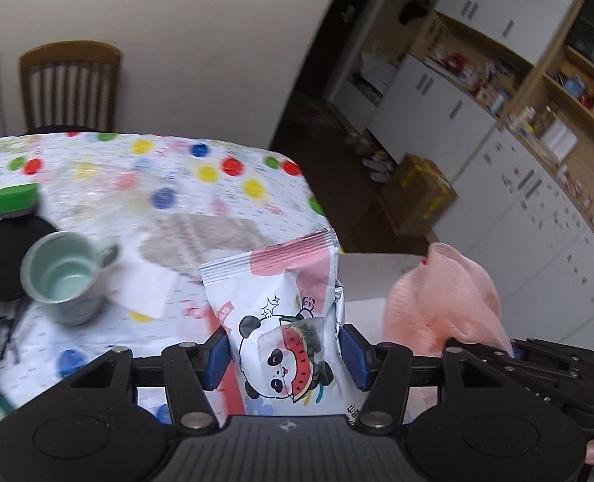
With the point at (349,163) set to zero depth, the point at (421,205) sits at -1.9 feet.
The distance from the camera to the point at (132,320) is 1.0 feet.
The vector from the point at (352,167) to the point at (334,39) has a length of 4.5 feet.
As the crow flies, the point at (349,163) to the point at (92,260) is 7.2 feet.
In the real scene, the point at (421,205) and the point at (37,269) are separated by 5.9 feet, point to point.
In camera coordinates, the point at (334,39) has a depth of 8.0 feet.
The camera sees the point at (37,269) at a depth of 0.8 feet.
